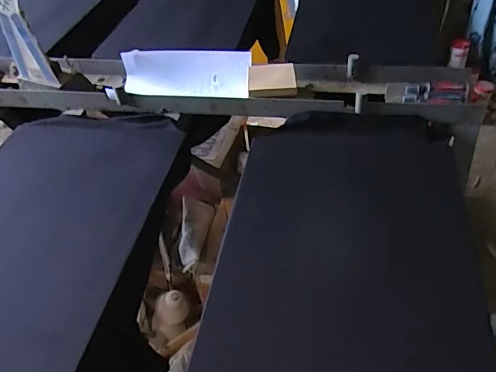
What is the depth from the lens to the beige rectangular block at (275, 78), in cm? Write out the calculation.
Edges: (248, 80), (296, 80)
Actual size parallel to the image plane: about 11.0 cm
Size in pixels = 296 - 248 = 48 px
Focal length: about 430 px
Depth = focal length * actual size / size in pixels = 430 * 11.0 / 48 = 98.5 cm
